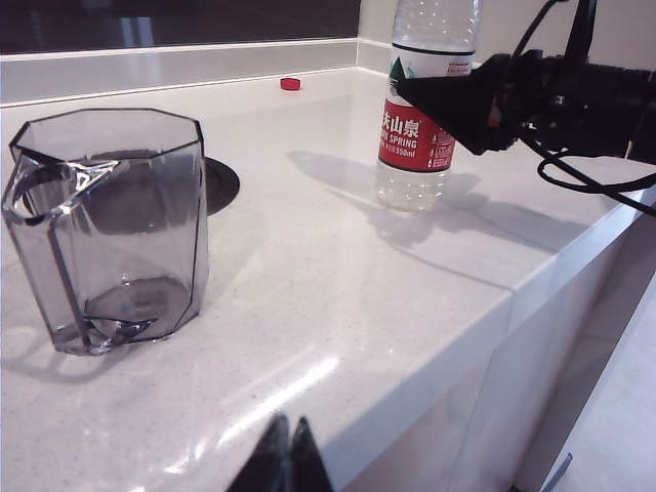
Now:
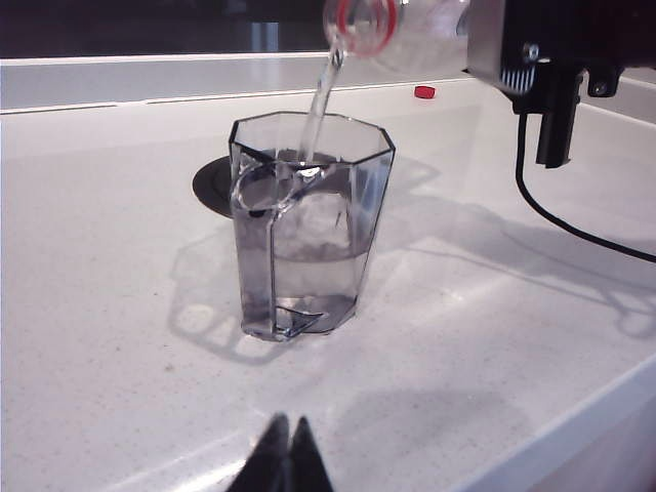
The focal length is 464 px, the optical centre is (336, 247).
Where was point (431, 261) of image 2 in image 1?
[283, 251]
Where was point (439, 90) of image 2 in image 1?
[305, 82]
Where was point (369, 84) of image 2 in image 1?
[235, 78]
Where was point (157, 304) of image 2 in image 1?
out of view
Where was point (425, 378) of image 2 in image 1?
[267, 367]
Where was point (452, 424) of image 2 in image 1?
[289, 408]
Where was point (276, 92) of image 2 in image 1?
[132, 90]
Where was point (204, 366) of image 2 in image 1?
[20, 393]
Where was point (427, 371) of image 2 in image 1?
[269, 360]
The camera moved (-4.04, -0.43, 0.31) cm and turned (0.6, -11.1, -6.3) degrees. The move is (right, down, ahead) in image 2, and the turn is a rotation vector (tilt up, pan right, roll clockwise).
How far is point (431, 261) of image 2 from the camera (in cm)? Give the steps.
Match in image 1: (283, 251)
Lens distortion: small
Corrected for the turn = (283, 251) rotated by (-0.6, 11.1, 6.3) degrees = (373, 255)
Parallax in x = 373 - 431 = -58 px
Pixels from centre = 373 - 336 = 37 px
Depth = (focal length * move right - pixels from centre * move ahead) / parallax = (464 * (-4.04) - 37 * 0.31) / (-58) = (-1874.56 - 11.47) / (-58) = -1886.03 / (-58) = 32.5 cm
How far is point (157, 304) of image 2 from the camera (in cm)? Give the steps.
Match in image 1: out of view, so can't triangulate
Depth ≈ 26.5 cm
